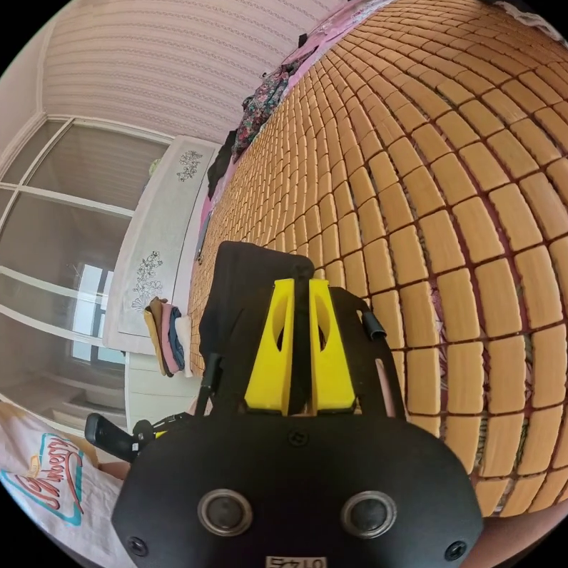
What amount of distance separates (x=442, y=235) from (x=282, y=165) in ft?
1.00

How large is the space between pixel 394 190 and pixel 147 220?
1.41 meters

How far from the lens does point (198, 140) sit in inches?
54.12

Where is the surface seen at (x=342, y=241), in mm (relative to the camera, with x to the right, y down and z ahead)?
(47, -35, 157)

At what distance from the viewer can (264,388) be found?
6.3 centimetres

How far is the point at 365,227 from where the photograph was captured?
0.447ft

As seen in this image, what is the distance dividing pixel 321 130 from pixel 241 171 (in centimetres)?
45.0

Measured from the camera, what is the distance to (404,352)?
96 millimetres

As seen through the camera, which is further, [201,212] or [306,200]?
[201,212]

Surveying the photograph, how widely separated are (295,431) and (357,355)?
1.47 inches

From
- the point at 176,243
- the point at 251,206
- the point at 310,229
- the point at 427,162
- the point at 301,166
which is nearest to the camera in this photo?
the point at 427,162

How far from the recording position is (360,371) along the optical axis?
0.06 m

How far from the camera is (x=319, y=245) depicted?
0.18 m

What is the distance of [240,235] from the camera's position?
0.43 metres

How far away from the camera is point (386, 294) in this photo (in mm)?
113

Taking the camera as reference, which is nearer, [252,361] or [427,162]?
[252,361]

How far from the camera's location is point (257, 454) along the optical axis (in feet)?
0.13

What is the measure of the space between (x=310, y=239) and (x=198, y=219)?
1270 mm

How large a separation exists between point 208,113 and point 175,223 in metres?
0.95

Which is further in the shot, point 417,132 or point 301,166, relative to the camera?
point 301,166

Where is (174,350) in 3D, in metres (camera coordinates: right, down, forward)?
(-0.471, 0.282, 0.765)

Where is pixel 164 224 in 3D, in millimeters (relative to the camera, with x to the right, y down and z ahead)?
(-772, -375, 1136)

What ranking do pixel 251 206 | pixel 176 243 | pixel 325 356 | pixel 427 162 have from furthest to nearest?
1. pixel 176 243
2. pixel 251 206
3. pixel 427 162
4. pixel 325 356
